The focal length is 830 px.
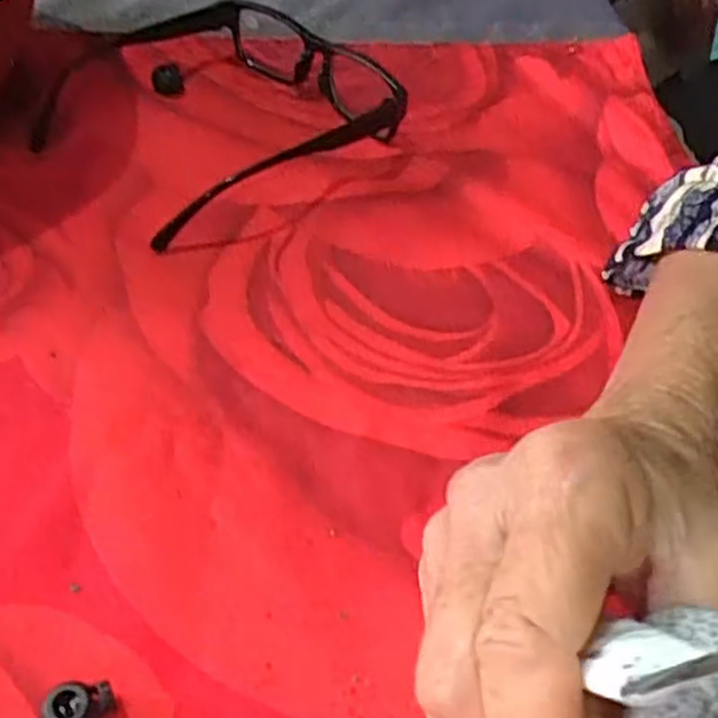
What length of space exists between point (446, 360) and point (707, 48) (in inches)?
27.66

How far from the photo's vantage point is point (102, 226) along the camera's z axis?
1.211 feet

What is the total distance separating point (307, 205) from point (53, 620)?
211mm

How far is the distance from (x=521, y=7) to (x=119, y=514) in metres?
0.497

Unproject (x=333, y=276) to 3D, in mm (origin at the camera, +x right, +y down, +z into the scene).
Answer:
(-11, -35, 355)

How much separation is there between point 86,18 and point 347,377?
1.091 feet

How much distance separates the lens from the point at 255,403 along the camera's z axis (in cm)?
30.7

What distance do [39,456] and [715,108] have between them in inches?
35.78

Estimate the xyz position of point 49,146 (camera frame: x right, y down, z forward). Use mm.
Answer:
(-150, -104, 408)

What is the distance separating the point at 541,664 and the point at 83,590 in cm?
15.5

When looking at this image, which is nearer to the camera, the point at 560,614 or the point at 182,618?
the point at 560,614

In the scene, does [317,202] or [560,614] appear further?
[317,202]

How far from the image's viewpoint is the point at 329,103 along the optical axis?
0.447 m

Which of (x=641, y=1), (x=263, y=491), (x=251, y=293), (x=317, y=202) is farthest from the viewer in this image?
(x=641, y=1)

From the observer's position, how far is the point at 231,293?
0.345 metres

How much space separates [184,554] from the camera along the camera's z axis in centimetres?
26.3

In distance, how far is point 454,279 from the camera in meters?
0.356

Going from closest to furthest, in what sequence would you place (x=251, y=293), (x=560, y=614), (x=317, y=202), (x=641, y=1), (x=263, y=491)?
(x=560, y=614), (x=263, y=491), (x=251, y=293), (x=317, y=202), (x=641, y=1)

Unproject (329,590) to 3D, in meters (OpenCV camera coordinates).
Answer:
(-0.009, 0.072, 0.257)

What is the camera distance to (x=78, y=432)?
0.295 metres

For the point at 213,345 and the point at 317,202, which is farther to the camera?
the point at 317,202

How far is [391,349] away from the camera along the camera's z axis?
32.9 centimetres

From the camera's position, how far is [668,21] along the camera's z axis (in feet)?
2.685
